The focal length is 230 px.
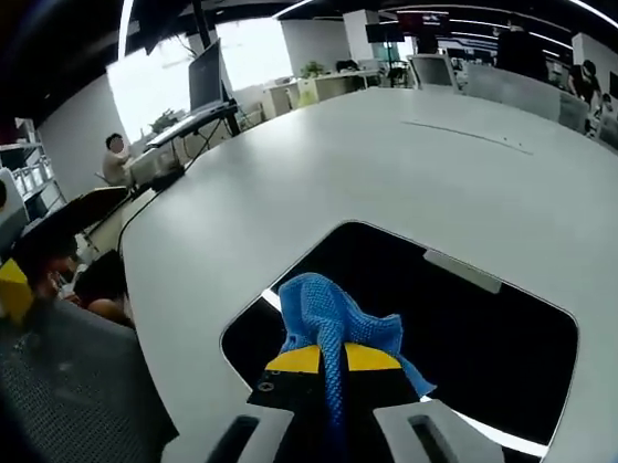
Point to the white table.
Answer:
(396, 161)

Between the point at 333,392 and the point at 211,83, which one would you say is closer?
the point at 333,392

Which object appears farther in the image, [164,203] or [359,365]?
[164,203]

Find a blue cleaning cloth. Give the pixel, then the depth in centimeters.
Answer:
(335, 311), 12.4 centimeters

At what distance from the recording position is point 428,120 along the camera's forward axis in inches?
16.94

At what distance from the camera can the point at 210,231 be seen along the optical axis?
26.8cm

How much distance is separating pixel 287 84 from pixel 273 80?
2.438 ft

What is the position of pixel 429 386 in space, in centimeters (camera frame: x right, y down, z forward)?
(6.2, 8.1, 9.1)

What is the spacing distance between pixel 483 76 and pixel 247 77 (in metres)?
4.555

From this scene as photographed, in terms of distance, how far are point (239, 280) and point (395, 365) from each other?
5.91 inches

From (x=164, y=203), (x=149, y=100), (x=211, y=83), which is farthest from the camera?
(x=149, y=100)

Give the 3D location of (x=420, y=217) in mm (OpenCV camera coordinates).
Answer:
(103, -14, 200)

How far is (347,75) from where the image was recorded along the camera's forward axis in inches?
128.06

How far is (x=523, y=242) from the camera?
0.466ft

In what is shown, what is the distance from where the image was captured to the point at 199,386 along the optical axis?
0.405ft

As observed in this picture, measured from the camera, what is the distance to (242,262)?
21.0 cm

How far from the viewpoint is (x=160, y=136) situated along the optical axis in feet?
2.142

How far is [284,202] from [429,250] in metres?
0.170

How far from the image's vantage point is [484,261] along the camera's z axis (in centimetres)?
14.4

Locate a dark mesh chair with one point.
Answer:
(53, 393)
